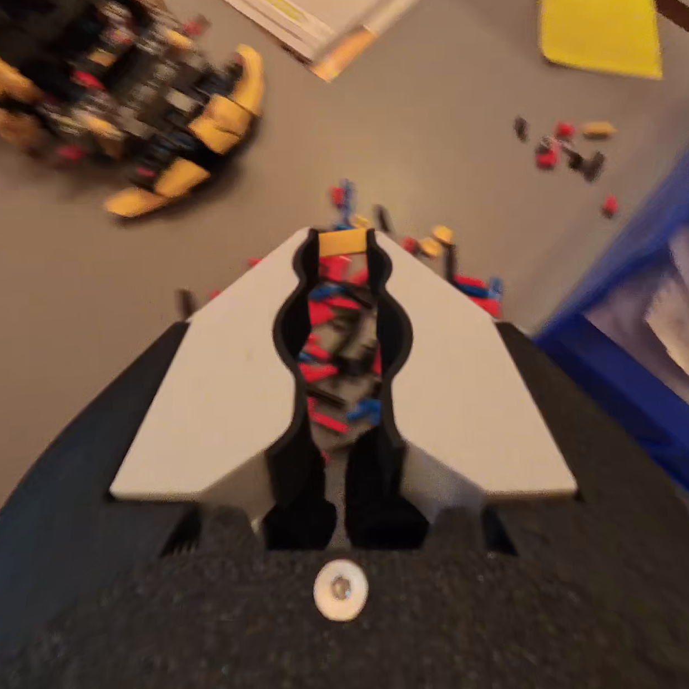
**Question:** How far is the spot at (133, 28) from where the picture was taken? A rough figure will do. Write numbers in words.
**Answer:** Twenty-two centimetres

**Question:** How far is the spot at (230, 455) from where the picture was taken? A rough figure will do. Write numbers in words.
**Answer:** Seven centimetres

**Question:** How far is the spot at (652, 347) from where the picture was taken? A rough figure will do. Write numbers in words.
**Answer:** Nineteen centimetres

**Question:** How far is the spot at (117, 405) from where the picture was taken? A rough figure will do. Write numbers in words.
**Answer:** Eight centimetres

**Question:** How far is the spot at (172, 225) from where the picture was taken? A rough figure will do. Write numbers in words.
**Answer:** Twenty-three centimetres

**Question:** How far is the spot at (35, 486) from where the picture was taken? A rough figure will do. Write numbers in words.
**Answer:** Seven centimetres

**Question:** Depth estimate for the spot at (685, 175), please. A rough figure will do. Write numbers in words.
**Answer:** Eighteen centimetres

